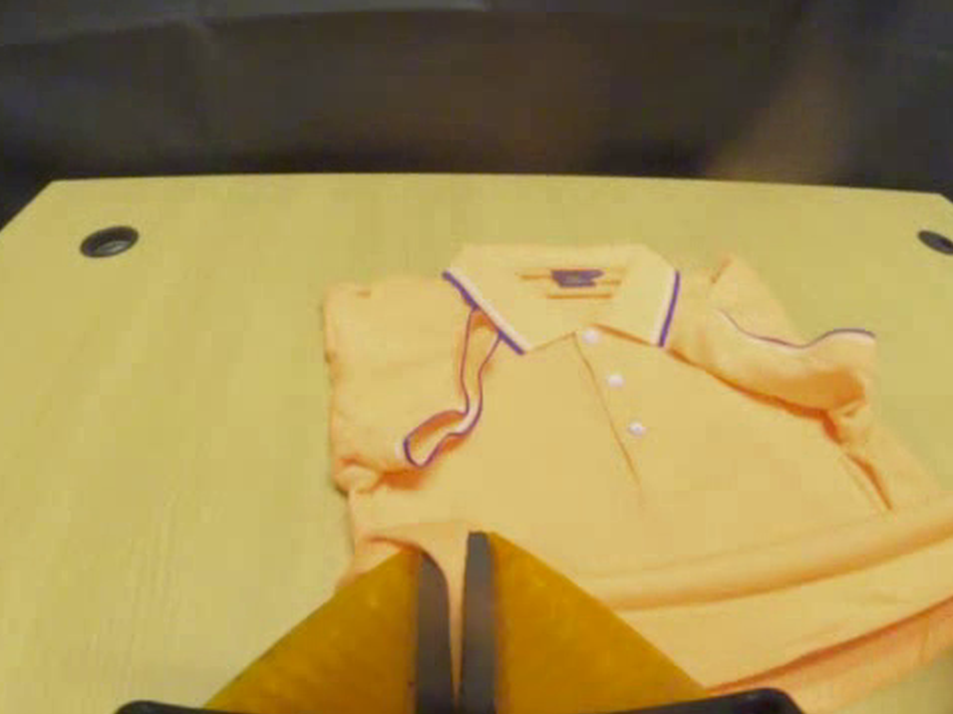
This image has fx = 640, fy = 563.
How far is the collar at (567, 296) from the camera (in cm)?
47.0
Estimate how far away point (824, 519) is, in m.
0.269
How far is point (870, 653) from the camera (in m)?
0.171
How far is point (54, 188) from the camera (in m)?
0.653
